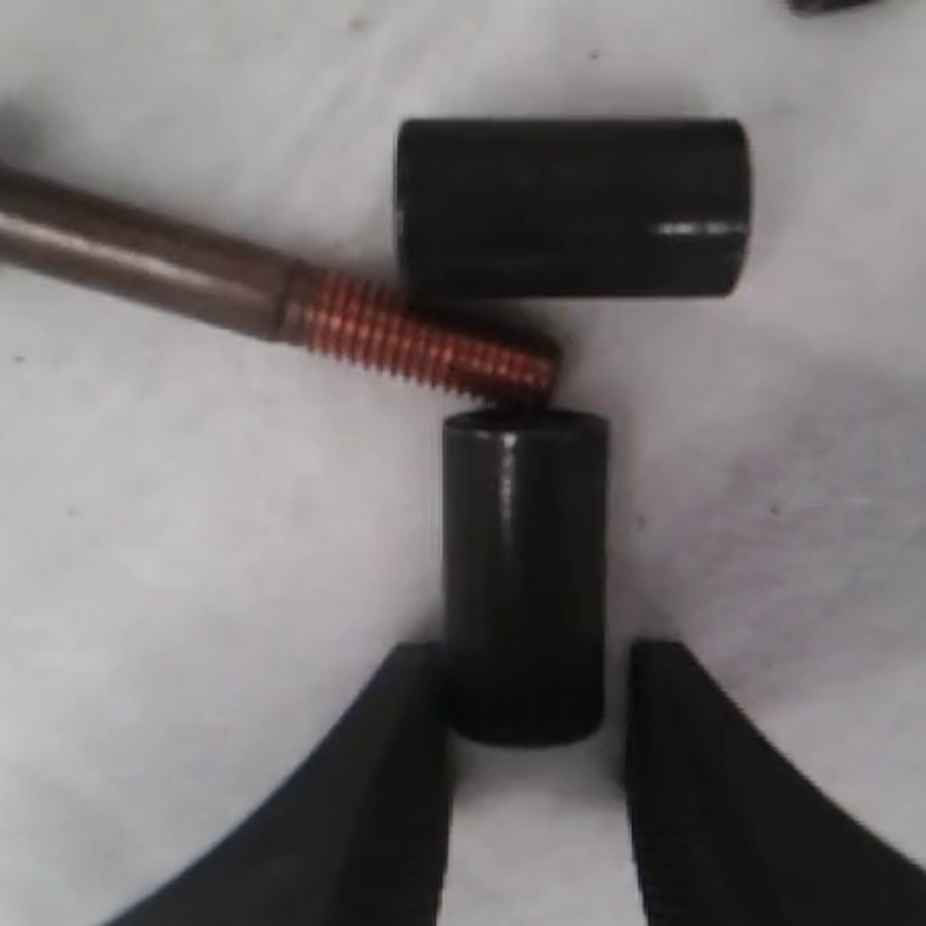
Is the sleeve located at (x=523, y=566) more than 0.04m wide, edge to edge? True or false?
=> False
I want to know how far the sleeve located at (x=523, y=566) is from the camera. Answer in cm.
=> 9.8cm
